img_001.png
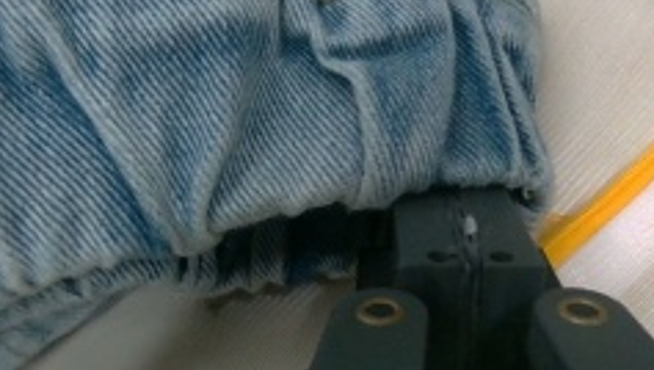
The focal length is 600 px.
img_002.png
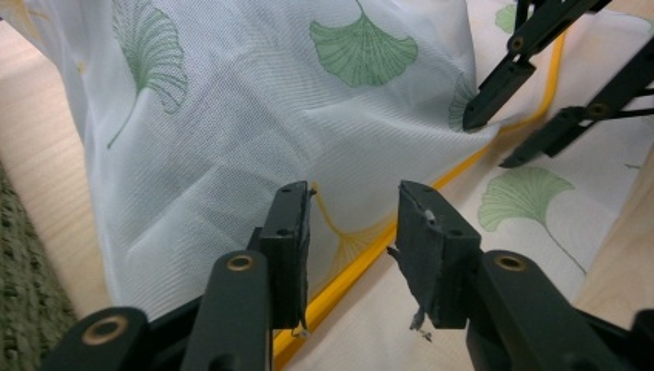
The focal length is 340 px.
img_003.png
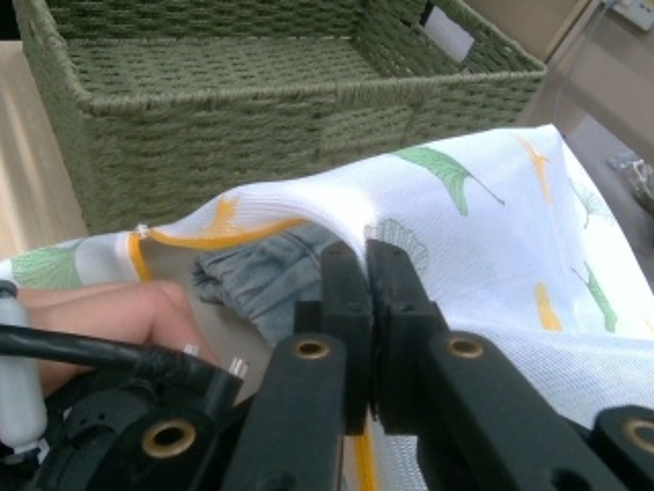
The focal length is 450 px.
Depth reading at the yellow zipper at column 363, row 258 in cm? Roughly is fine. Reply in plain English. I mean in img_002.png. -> The yellow zipper at column 363, row 258 is at a depth of 16 centimeters.
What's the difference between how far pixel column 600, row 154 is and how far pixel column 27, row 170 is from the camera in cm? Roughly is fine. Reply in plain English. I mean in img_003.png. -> The range offset of pixel column 600, row 154 beyond pixel column 27, row 170 is 204 centimeters.
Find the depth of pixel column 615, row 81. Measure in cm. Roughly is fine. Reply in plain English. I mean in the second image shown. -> The z-distance from the camera to pixel column 615, row 81 is 14 centimeters.
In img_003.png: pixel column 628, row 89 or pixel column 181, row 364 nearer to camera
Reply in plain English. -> Of pixel column 628, row 89 and pixel column 181, row 364, the camera is closer to pixel column 181, row 364.
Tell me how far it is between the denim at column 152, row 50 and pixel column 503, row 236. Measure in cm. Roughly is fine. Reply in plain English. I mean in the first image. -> In the real scene, the denim at column 152, row 50 and pixel column 503, row 236 are separated by 5 centimeters, point to point.
